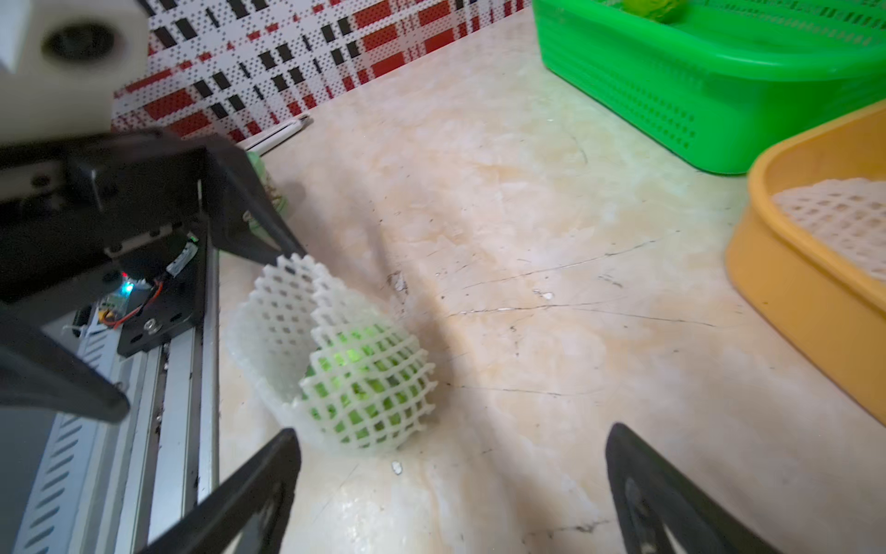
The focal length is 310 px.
Q1. Is the green basket at pixel (721, 81) positioned less than 60 cm from the arm's fingertips? Yes or no?
A1. yes

Q2. Find the gripper displacement, left-right and up-down in the camera view, that aligns it with the yellow tub at pixel (798, 303).
A2. In the plane perpendicular to the gripper's axis, the tool must move to align with the yellow tub at pixel (798, 303) by 17.9 cm right and 0.4 cm up.

Q3. please estimate depth for the yellow tub at pixel (798, 303)
A3. The distance between the lens and the yellow tub at pixel (798, 303) is 15.8 cm.

